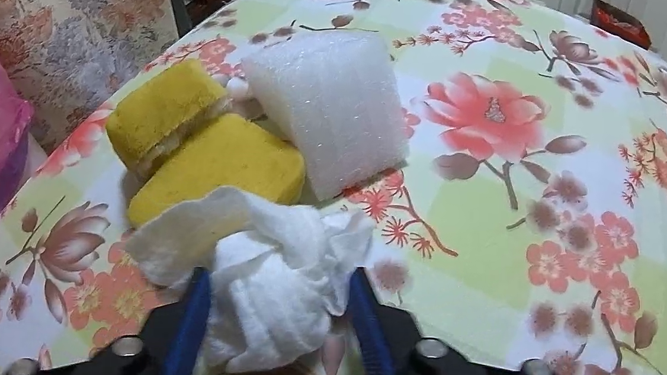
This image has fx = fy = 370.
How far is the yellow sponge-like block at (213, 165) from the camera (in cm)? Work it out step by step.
Physical size: about 6.0 cm
Edge pixels: (155, 174), (299, 153)
Size in pixels = sqrt((299 - 155)^2 + (174 - 153)^2) = 146 px
Distance = focal length * physical size / size in pixels = 370 * 6.0 / 146 = 15.2 cm
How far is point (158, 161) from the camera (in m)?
0.144
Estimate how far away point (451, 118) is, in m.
0.180
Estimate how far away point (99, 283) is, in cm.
15.9
